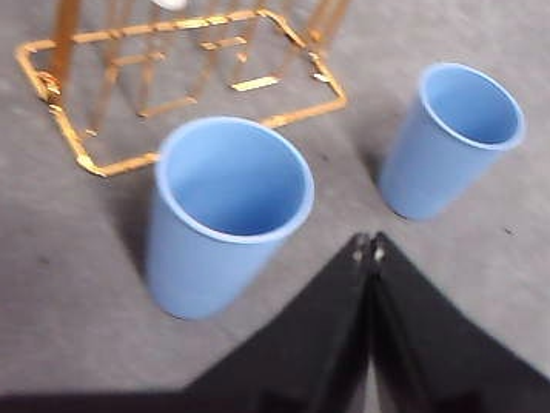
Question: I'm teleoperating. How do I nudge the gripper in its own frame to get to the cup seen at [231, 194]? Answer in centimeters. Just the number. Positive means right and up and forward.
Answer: (-8, -12, 27)

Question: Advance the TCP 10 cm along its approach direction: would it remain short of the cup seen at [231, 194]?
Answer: Yes

